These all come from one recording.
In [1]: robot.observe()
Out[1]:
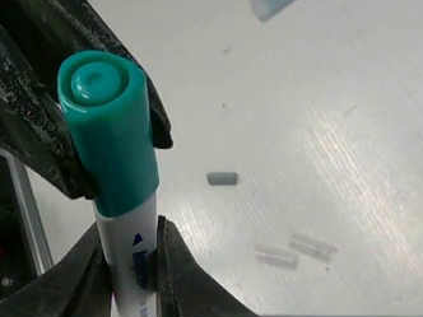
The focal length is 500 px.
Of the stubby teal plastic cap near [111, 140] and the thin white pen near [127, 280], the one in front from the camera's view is the stubby teal plastic cap.
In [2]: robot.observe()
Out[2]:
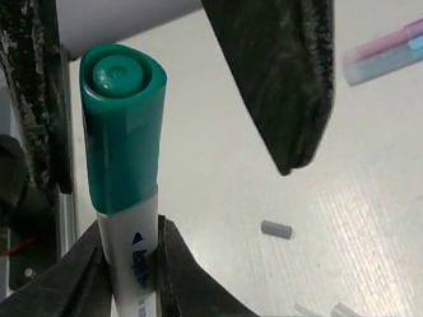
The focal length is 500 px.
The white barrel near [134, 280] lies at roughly 12.3 cm from the camera.
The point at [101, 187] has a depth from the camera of 9.1 cm.
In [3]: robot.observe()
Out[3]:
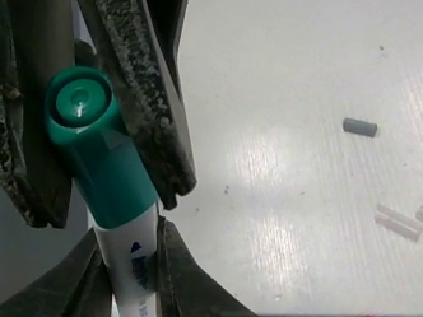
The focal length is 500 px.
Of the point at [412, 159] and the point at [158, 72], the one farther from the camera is the point at [412, 159].
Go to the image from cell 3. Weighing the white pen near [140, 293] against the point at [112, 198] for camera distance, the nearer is the point at [112, 198].
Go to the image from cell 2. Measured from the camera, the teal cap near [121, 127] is 7.2 cm away.
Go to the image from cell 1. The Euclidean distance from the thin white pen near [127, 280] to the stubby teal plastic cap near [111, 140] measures 5.7 cm.
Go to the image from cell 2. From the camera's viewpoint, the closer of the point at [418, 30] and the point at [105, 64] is the point at [105, 64].
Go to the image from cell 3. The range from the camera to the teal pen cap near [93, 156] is 7.9 cm.
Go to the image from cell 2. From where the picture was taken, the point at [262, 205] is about 56.2 cm away.
